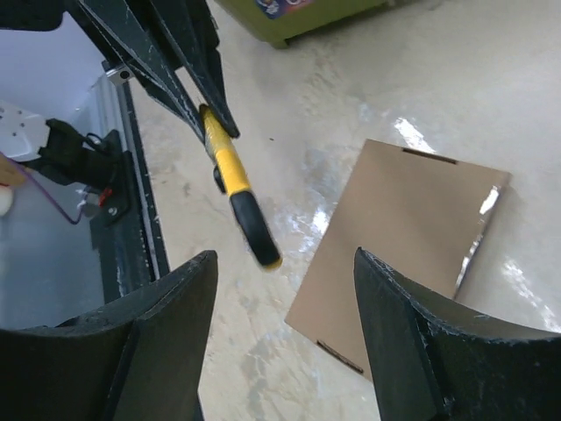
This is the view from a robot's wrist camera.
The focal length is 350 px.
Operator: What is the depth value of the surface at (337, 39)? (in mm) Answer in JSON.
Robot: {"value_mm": 441}
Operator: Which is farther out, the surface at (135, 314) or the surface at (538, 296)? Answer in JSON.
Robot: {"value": "surface at (538, 296)"}
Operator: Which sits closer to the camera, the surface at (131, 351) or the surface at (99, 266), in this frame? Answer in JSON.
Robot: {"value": "surface at (131, 351)"}
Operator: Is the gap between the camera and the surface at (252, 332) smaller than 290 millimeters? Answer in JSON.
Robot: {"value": false}
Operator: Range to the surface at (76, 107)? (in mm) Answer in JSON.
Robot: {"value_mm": 814}
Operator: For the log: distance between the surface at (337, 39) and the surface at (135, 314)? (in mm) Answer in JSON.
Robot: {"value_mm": 451}
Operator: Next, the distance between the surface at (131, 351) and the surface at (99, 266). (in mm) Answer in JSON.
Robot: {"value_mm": 610}
